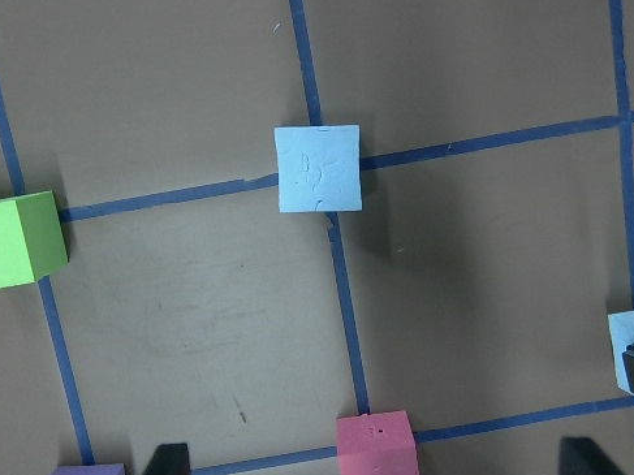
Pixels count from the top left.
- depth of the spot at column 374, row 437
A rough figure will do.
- 48 cm
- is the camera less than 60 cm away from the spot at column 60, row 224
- yes
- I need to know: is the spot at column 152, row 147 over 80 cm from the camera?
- no
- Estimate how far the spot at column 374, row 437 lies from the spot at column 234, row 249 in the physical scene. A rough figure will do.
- 19 cm
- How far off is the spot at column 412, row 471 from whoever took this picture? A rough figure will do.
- 46 cm
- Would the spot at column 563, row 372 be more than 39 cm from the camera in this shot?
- yes
